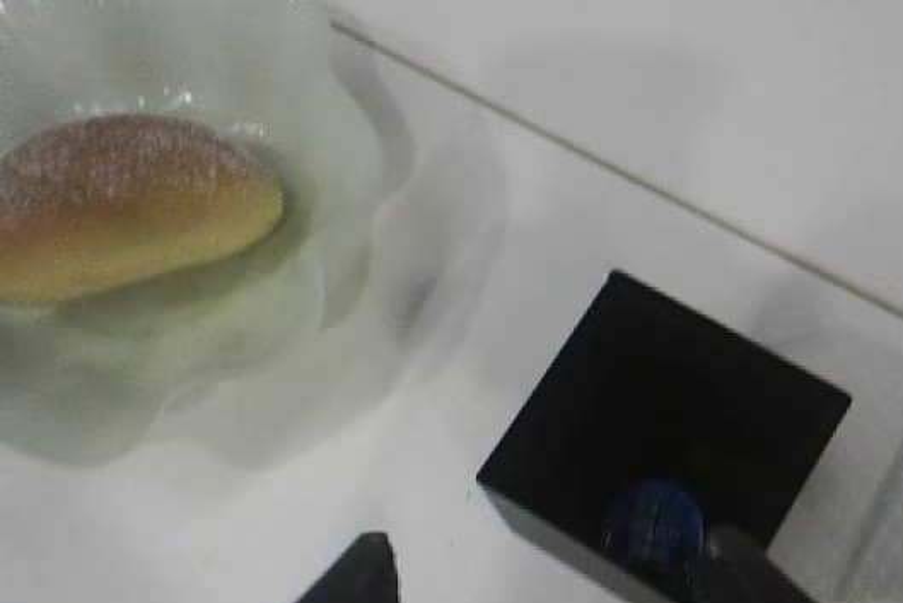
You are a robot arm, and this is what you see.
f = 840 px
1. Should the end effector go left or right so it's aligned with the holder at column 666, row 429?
Right for the holder at column 666, row 429.
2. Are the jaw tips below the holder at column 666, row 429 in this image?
Yes.
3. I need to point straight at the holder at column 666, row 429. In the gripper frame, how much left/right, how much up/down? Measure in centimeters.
Move 3.4 centimeters right and 3.0 centimeters down.
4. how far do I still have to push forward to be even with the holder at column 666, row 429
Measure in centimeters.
9.3 centimeters in the pointing direction.
